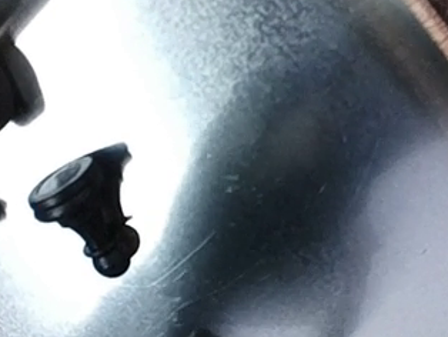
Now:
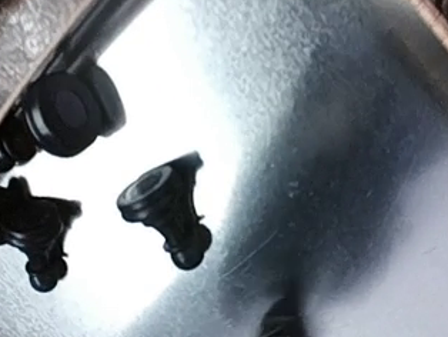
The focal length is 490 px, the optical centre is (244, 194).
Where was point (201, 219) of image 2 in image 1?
[128, 219]
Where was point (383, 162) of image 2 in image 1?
[338, 152]
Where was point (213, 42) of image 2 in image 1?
[141, 11]
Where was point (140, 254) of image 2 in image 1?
[61, 257]
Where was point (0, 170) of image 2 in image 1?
out of view
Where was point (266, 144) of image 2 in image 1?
[200, 131]
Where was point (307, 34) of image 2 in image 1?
[250, 2]
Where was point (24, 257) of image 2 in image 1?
out of view
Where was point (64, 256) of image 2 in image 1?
out of view
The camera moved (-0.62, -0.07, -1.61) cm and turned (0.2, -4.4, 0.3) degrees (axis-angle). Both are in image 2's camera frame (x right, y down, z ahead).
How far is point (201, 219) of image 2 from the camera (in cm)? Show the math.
Same point in image 1: (128, 219)
Lens distortion: small
With the camera's turn undone = (128, 219) rotated by (-0.2, 4.4, -0.3) degrees = (167, 221)
Disparity in x = 167 - 201 = -34 px
Pixels from centre = 167 - 244 = -77 px
Depth = (focal length * move right - pixels from centre * move ahead) / disparity = (490 * (-0.62) - (-77) * (-1.61)) / (-34) = (-303.8 - 123.97) / (-34) = -427.77 / (-34) = 12.6 cm
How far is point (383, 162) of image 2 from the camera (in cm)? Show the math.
Same point in image 1: (338, 152)
Lens distortion: small
With the camera's turn undone = (338, 152) rotated by (-0.2, 4.4, -0.3) degrees = (377, 152)
Disparity in y = 152 - 162 = -10 px
Pixels from centre = 152 - 194 = -42 px
Depth = (focal length * move down - pixels from centre * move ahead) / disparity = (490 * (-0.07) - (-42) * (-1.61)) / (-10) = (-34.3 - 67.62) / (-10) = -101.92 / (-10) = 10.2 cm
